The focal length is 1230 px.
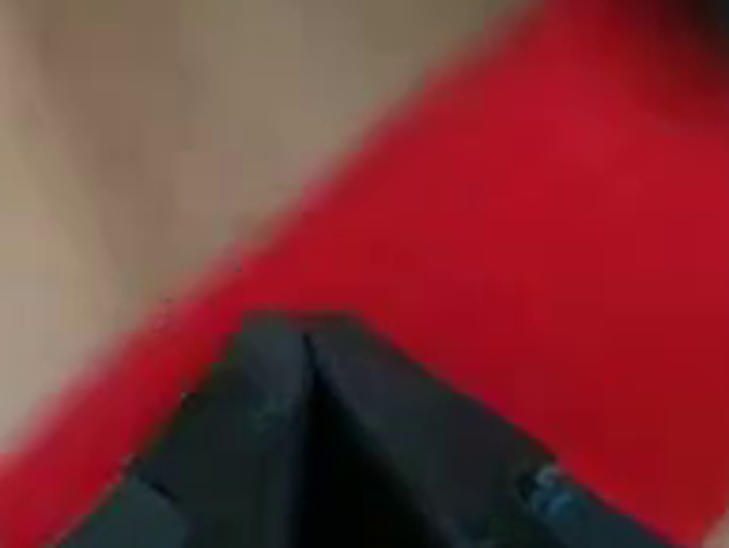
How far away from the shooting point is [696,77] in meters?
0.152

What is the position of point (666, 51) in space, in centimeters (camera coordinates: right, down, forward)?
(3.6, -2.7, 15.3)

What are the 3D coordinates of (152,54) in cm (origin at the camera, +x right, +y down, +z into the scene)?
(-3.3, -3.4, 18.7)

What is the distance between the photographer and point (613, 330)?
13.7 centimetres

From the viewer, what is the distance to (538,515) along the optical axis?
0.072m

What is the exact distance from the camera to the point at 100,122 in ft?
0.584

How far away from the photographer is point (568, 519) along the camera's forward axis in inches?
2.83

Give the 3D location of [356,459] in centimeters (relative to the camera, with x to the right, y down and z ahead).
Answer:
(-0.1, 1.3, 8.8)

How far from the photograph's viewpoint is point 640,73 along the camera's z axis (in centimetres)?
15.2

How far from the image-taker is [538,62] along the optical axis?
0.501 ft

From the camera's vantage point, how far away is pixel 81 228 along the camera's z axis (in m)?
0.168

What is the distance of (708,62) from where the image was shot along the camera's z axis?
0.500 feet

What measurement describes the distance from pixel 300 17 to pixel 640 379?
0.087 metres

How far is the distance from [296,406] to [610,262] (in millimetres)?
64
